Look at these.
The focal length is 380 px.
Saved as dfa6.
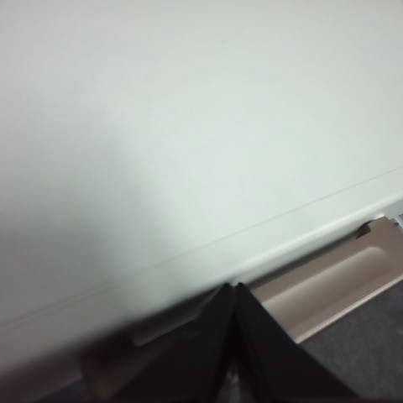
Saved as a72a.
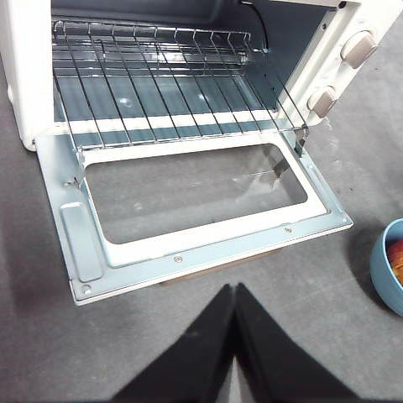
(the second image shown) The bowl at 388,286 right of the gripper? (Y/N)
Y

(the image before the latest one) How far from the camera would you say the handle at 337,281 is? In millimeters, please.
Approximately 142 mm.

